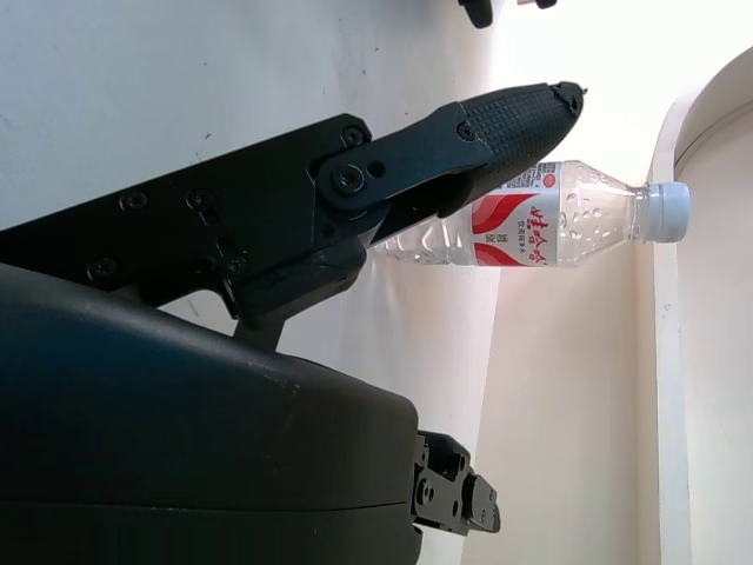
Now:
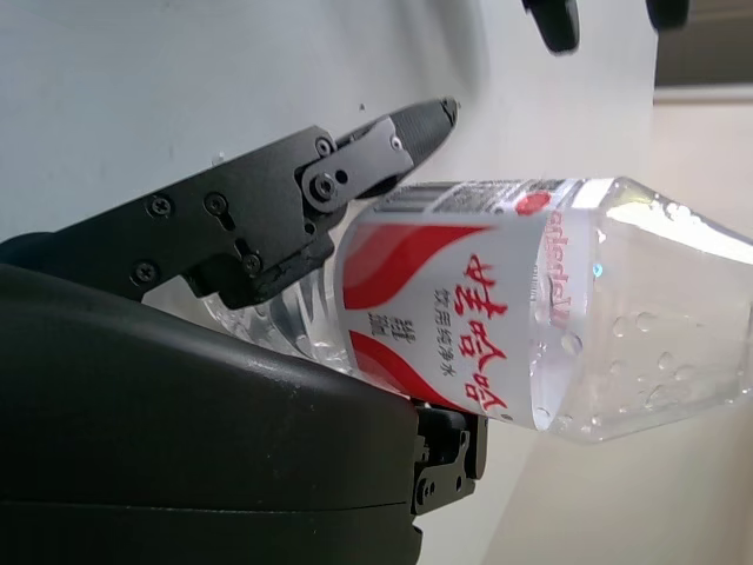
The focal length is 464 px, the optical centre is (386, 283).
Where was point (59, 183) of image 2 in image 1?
hidden
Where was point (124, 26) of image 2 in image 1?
[334, 114]
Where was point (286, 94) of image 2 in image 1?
[376, 119]
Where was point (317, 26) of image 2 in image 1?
[379, 75]
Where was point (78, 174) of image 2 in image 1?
hidden
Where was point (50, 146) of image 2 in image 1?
hidden
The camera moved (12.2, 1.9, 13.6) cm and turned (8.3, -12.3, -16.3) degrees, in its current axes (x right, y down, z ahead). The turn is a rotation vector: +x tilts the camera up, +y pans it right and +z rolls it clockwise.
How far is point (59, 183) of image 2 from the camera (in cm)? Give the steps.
In image 1: hidden, so can't triangulate
Depth ~ 12.2 cm
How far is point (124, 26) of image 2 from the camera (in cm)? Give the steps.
In image 1: (334, 114)
Lens distortion: small
Corrected for the turn = (334, 114) rotated by (-8.3, 12.3, 16.3) degrees = (472, 191)
Disparity in x = 472 - 124 = 348 px
Pixels from centre = 472 - 386 = 86 px
Depth = (focal length * move right - pixels from centre * move ahead) / disparity = (464 * 12.2 - 86 * 13.6) / 348 = (5660.8 - 1169.6) / 348 = 4491.2 / 348 = 12.9 cm
